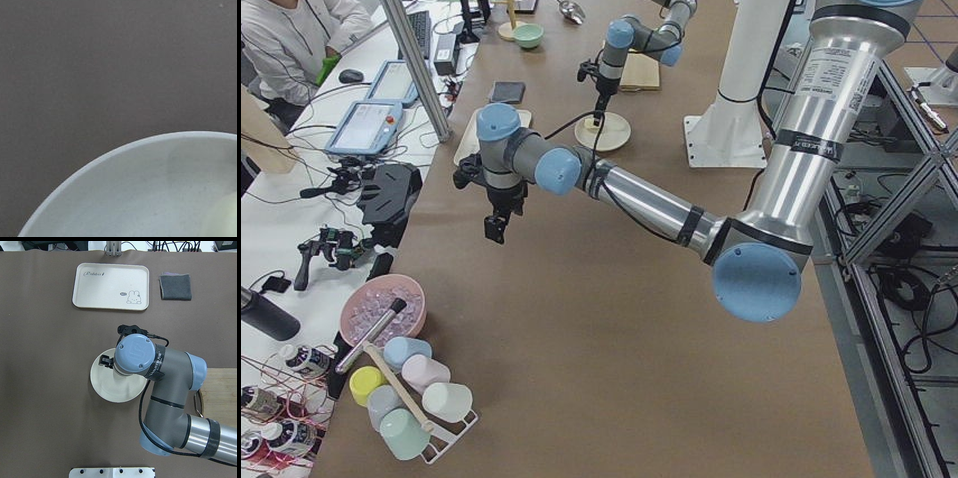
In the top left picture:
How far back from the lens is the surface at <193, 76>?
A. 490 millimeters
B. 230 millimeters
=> B.
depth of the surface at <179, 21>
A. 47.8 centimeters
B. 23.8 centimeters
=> B.
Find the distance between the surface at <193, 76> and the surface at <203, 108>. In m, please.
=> 0.019 meters
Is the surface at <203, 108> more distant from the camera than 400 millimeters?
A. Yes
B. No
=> B.
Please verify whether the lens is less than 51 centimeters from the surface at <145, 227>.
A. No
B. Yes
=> B.
